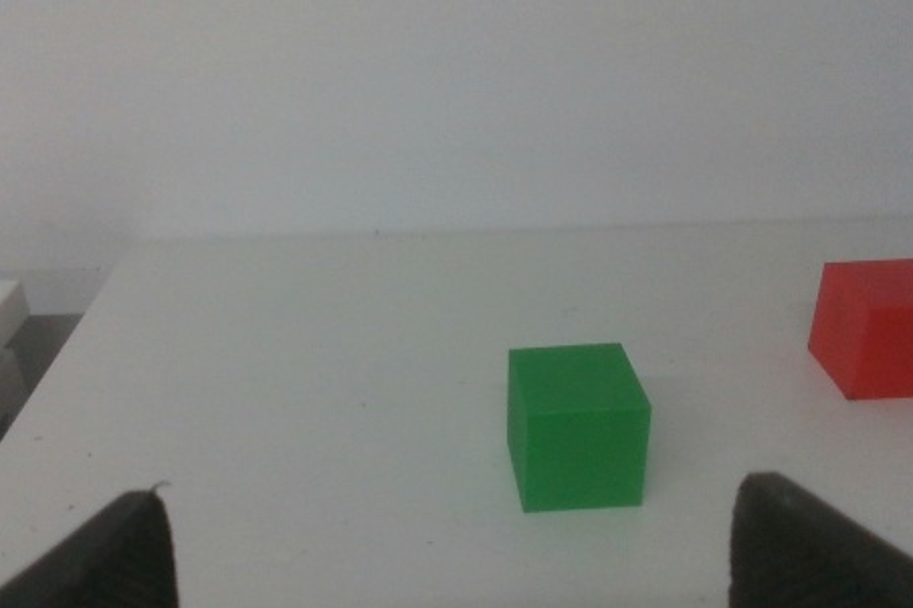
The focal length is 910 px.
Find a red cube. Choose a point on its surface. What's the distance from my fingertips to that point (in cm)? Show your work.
Where the fingertips would meet: pixel (460, 539), depth ≈ 11.9 cm
Red cube: pixel (887, 330), depth ≈ 42.4 cm
Forward = object depth − fingertip depth = 42.4 − 11.9 = 30.5 cm
Right of the fingertips ≈ 20.7 cm
Down from the fingertips ≈ -2.4 cm
Total distance = √(forward² + right² + down²) = √(30.5² + 20.7² + (-2.4)²) = 36.9 cm
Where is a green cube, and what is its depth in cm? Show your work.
Position in the image: (578, 427)
Opposite edges: (575, 346), (584, 508)
Size in pixels = √((584 − 575)² + (508 − 346)²) = 162 px
True size ≈ 6.7 cm
Distance from the camera = focal length × true size / size in pixels = 910 × 6.7 / 162 = 37.6 cm
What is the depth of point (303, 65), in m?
0.595
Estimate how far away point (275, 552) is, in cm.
36.5
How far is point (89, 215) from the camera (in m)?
0.648
